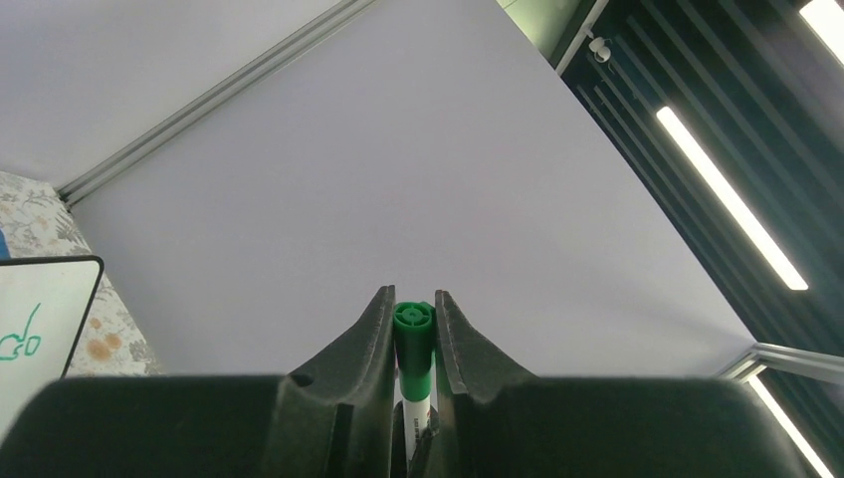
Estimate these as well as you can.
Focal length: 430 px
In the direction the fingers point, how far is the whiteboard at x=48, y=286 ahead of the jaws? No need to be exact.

About 15 cm.

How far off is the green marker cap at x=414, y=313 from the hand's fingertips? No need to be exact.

About 2 cm.

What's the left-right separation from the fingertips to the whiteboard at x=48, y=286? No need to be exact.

Left by 36 cm.

